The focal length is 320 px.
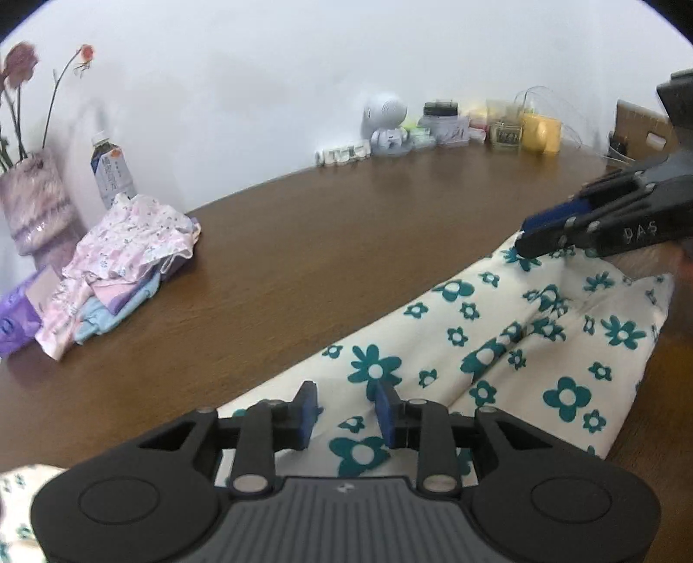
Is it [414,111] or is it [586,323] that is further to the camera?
[414,111]

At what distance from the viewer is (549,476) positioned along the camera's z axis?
0.054m

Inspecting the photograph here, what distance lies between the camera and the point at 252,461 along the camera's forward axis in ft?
0.224

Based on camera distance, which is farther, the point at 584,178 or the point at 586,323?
the point at 584,178

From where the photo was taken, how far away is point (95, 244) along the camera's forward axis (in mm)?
332

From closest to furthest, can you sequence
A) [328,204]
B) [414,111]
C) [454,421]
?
[454,421], [328,204], [414,111]

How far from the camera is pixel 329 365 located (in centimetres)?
18.0

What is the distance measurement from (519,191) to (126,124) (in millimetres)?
665

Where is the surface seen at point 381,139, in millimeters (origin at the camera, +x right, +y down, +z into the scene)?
(73, -358, 596)

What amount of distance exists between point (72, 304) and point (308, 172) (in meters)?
0.473

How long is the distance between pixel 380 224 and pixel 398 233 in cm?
3.5

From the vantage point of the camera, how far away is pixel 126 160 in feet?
1.432

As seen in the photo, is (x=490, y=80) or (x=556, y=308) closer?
(x=556, y=308)

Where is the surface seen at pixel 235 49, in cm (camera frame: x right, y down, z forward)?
(-20.3, -48.1, 41.6)

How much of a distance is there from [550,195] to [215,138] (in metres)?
0.576

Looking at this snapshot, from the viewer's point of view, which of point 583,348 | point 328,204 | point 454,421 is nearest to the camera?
point 454,421

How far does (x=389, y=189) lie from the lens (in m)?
0.440

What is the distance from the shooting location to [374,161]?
0.584m

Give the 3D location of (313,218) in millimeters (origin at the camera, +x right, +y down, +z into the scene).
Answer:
(-42, -117, 392)

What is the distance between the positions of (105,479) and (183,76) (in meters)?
0.626

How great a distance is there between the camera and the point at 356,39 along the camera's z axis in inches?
19.24

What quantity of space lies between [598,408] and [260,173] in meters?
0.635

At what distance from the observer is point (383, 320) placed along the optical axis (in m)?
0.201
